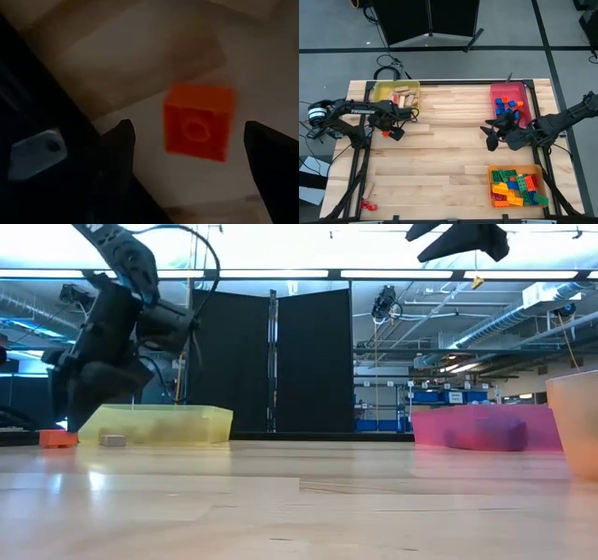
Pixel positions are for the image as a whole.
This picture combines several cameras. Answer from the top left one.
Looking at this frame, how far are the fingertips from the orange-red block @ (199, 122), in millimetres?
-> 6 mm
